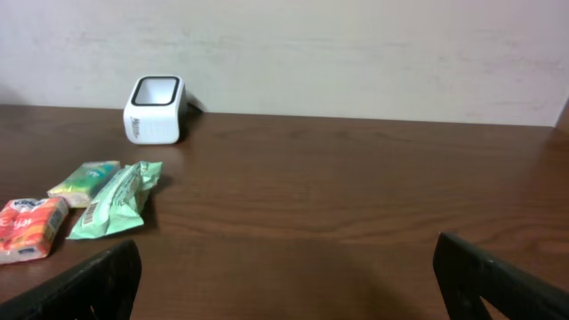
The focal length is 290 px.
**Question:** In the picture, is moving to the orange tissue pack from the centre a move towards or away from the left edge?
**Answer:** towards

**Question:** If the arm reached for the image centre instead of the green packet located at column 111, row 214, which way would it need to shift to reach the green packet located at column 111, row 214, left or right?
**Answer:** left

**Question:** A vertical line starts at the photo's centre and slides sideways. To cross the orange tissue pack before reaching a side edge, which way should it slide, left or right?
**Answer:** left

